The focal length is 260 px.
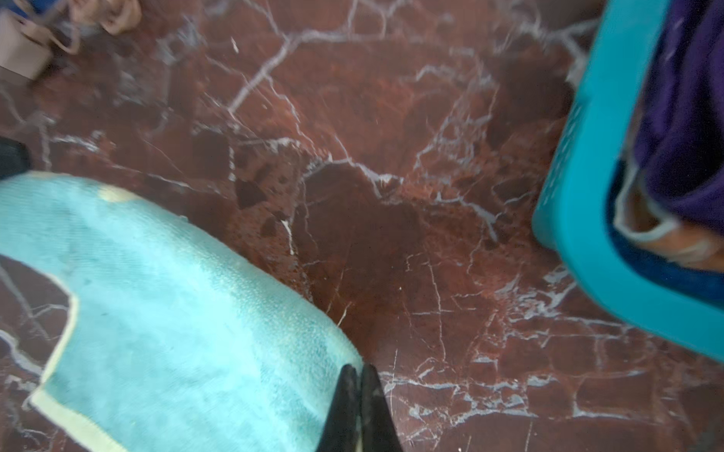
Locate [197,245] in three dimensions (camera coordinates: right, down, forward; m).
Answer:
(-0.084, 0.009, 0.130)

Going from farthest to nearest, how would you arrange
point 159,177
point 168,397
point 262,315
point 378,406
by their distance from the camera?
point 159,177 → point 168,397 → point 262,315 → point 378,406

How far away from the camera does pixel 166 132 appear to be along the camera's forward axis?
0.229m

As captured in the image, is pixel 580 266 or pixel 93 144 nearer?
pixel 580 266

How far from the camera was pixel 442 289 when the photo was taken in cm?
18.9

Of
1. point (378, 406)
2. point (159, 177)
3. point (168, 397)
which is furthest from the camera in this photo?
point (159, 177)

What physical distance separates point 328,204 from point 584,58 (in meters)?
0.211

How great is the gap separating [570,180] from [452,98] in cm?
13.7

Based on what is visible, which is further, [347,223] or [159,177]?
[159,177]

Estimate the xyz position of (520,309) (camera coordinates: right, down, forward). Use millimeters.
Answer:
(109, 54, 182)

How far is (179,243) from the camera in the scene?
0.129 metres

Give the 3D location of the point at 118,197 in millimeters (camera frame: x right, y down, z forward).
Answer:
(-134, -15, 139)

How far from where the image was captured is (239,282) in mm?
122

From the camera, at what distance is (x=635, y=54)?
8.9 cm

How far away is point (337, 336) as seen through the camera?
0.112m

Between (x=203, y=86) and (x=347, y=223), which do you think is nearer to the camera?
(x=347, y=223)

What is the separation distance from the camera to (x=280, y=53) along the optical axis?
0.223 m

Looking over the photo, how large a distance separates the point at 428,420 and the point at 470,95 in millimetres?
223

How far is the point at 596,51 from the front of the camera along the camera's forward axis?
9.1 centimetres

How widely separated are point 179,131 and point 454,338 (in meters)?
0.278

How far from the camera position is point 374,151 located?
0.205 meters

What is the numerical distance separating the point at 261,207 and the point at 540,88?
0.229m

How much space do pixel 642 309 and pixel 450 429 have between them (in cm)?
14.8
